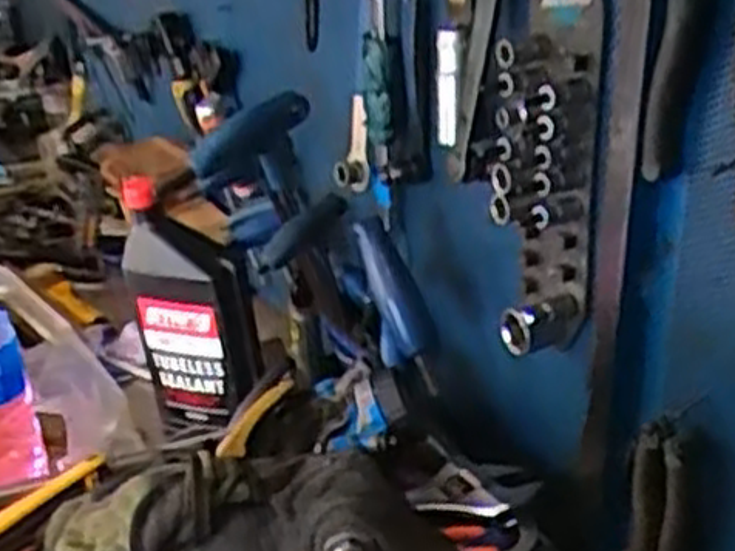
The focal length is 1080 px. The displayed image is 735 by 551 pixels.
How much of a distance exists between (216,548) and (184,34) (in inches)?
27.94

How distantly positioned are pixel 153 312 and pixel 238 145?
0.661ft

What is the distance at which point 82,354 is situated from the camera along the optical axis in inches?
41.08

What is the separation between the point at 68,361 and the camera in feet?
3.341

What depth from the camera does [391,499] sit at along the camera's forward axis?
27.81 inches

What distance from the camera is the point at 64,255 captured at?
140.8cm

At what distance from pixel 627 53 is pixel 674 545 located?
0.964 ft

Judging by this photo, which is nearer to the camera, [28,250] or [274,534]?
[274,534]

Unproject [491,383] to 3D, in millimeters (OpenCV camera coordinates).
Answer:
(91, 79, 788)

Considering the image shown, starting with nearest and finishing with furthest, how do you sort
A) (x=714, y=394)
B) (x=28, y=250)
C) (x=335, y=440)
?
(x=714, y=394) → (x=335, y=440) → (x=28, y=250)

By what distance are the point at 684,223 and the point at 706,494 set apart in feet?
0.534

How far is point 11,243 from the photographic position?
1448mm

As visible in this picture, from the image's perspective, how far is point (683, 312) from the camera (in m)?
0.633

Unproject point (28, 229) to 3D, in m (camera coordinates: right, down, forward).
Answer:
(-0.464, -0.062, 1.517)

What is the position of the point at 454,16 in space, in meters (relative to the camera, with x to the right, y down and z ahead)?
(0.058, -0.171, 0.731)

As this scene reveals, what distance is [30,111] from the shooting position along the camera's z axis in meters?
1.733

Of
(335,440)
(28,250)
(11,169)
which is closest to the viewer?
(335,440)

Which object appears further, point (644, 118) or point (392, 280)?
point (392, 280)

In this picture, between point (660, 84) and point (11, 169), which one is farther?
point (11, 169)

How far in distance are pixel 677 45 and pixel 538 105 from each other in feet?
0.361

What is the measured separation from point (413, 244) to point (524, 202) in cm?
24.2

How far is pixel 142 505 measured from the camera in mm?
695

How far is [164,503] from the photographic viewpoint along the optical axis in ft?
2.253
